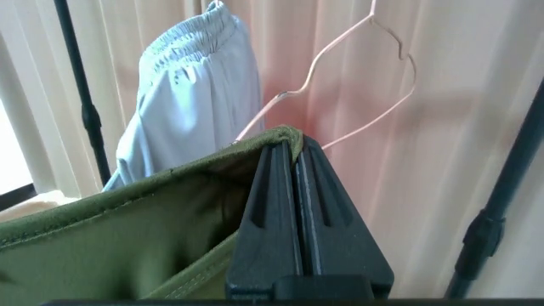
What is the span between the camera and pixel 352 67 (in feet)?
1.646

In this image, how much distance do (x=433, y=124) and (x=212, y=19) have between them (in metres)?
0.419

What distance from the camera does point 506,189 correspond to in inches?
10.98

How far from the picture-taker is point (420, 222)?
59.3cm

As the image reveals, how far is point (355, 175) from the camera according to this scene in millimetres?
602

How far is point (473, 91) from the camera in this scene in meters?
0.451

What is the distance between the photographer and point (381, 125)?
533 mm

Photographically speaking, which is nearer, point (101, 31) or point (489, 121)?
point (489, 121)

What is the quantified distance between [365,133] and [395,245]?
0.953 ft

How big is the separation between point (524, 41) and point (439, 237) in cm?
39.6

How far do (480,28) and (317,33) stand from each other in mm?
250

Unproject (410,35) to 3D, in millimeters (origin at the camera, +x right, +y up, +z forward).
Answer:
(230, 194, 445)

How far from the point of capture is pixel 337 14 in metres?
0.467

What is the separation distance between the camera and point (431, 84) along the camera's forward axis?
469 millimetres

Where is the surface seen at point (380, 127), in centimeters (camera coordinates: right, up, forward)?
(21.6, 5.0, 53.5)

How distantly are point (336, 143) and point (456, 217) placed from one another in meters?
0.287

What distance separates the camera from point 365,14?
1.491ft

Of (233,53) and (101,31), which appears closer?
(233,53)

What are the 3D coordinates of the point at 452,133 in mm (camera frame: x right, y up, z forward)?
(331, 36, 493)

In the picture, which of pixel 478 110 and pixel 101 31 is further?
pixel 101 31
